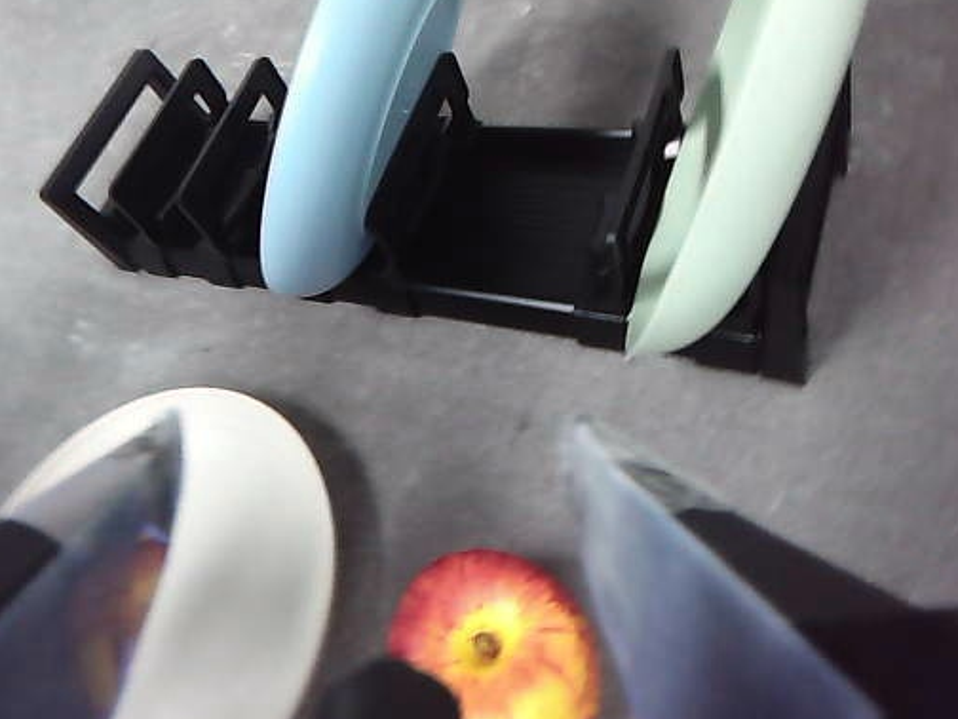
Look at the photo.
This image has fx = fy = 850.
For the fingers to point right at the apple at pixel <485, 621>, the wrist-cam view says move down.
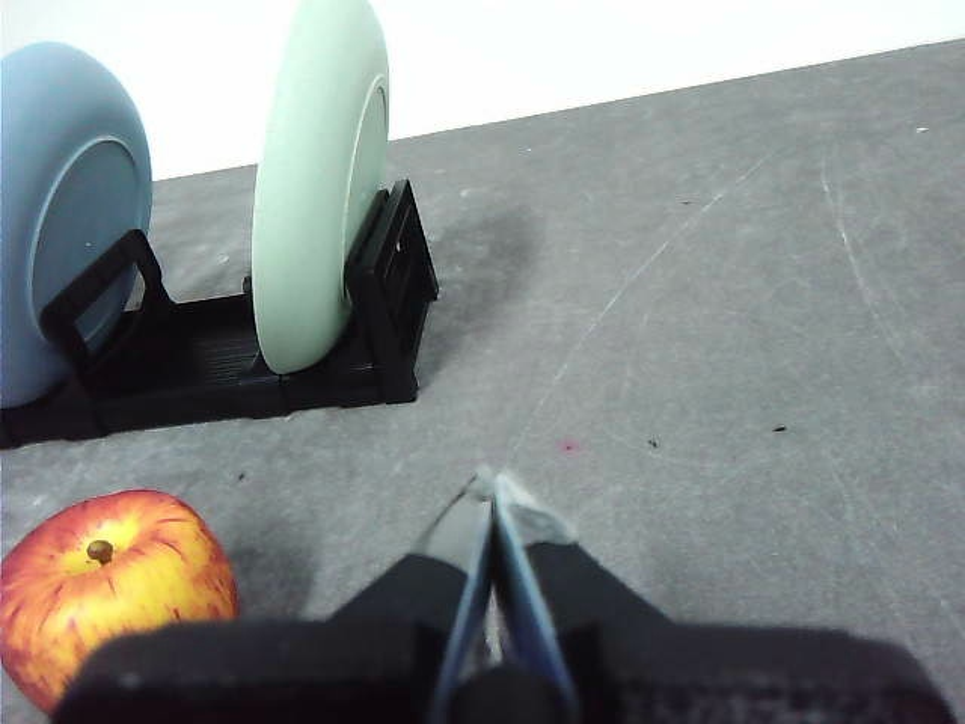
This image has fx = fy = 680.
For the fingers to point right at the plate at pixel <76, 180>, the wrist-cam view says move up.
